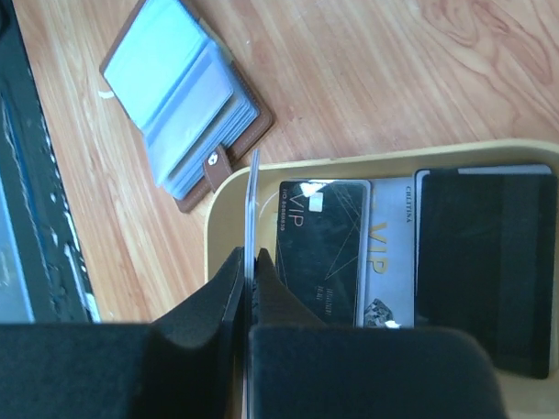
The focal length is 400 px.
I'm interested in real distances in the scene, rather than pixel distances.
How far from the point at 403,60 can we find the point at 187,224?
0.186 m

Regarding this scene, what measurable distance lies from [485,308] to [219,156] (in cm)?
17.6

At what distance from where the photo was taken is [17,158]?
45.4 centimetres

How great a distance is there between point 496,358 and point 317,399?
0.179m

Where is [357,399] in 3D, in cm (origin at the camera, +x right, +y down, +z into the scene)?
(0.6, 1.4, 3.0)

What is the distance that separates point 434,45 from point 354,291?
0.436 ft

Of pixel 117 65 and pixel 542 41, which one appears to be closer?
pixel 542 41

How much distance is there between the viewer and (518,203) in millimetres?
171

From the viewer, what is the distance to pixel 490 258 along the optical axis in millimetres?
177

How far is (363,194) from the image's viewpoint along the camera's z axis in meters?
0.210

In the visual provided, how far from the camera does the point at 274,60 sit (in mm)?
255

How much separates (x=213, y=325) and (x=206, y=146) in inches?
7.90

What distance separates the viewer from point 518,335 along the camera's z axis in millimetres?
171

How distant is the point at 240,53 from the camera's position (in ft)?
0.887

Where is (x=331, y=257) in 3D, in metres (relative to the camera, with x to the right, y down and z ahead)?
(0.029, 0.026, 0.220)

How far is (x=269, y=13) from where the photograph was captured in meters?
0.257

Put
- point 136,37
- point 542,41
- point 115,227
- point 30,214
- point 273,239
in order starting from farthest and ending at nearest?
point 30,214 → point 115,227 → point 136,37 → point 273,239 → point 542,41

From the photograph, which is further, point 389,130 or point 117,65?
point 117,65

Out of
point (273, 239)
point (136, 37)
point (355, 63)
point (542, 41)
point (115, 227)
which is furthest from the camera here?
point (115, 227)

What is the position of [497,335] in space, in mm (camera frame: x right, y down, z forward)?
(95, 55, 176)

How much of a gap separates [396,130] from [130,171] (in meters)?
0.230

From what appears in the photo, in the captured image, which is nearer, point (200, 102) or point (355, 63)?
point (355, 63)

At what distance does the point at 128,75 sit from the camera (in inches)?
12.24
